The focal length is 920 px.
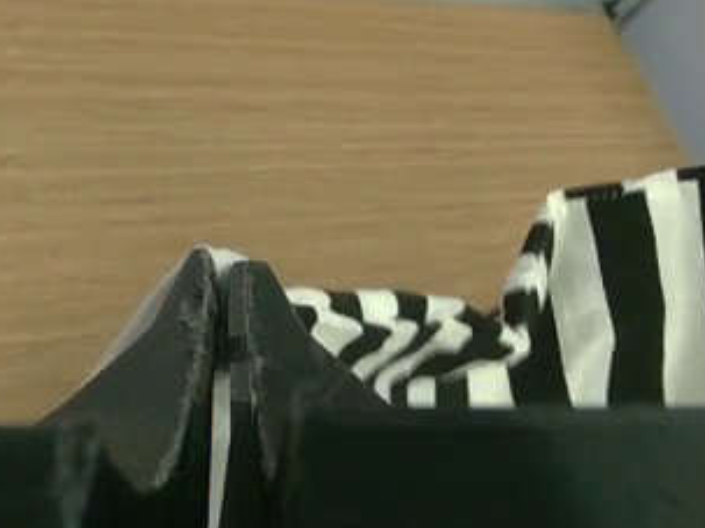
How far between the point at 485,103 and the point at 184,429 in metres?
0.73

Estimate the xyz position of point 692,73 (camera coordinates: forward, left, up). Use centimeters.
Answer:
(91.1, -32.8, 18.7)

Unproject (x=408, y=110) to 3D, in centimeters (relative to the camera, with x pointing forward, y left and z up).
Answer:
(73.5, -4.4, 12.4)

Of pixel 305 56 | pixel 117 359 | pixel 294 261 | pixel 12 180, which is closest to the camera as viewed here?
pixel 117 359

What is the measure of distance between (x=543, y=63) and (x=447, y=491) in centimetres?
85.1

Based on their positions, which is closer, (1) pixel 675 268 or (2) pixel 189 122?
(1) pixel 675 268

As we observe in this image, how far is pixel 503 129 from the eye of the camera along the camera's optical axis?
775 millimetres

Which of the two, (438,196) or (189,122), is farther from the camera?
(438,196)

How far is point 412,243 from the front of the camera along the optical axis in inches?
26.31

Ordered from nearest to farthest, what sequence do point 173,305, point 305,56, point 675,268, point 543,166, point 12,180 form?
1. point 173,305
2. point 675,268
3. point 12,180
4. point 305,56
5. point 543,166

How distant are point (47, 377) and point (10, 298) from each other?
0.169 ft

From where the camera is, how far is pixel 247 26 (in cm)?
69.8

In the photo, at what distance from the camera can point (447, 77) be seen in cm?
77.5

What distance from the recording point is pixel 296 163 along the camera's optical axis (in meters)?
0.65

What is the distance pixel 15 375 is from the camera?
49.0 centimetres

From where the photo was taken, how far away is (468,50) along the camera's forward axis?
0.81 metres

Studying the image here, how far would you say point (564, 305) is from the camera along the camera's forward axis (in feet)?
1.05

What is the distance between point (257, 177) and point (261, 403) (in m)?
0.55

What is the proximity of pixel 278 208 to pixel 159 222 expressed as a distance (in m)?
0.09

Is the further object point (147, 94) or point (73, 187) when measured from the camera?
point (147, 94)

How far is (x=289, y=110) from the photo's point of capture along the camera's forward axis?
0.68 m

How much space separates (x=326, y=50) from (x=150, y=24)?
148mm

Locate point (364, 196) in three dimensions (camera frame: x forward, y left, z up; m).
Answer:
(0.668, -0.007, 0.050)
